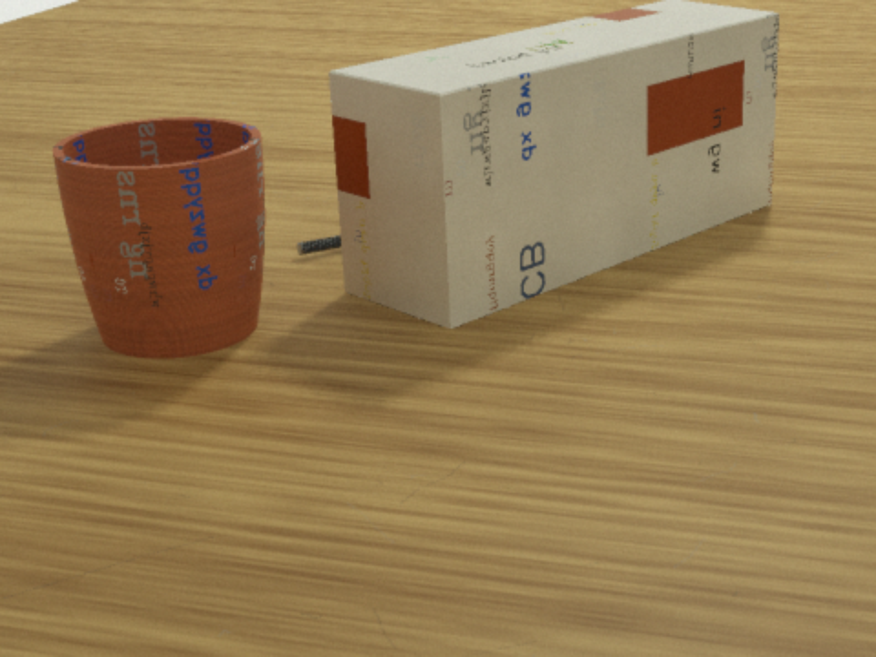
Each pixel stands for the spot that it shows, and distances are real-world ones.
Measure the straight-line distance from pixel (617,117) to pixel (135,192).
205 mm
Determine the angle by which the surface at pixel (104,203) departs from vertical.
2 degrees
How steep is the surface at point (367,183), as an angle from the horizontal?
90 degrees
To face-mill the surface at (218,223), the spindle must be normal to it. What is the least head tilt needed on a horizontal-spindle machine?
4 degrees
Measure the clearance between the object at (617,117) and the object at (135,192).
33 mm
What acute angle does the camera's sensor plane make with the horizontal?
68 degrees
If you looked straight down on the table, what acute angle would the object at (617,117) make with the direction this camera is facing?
48 degrees
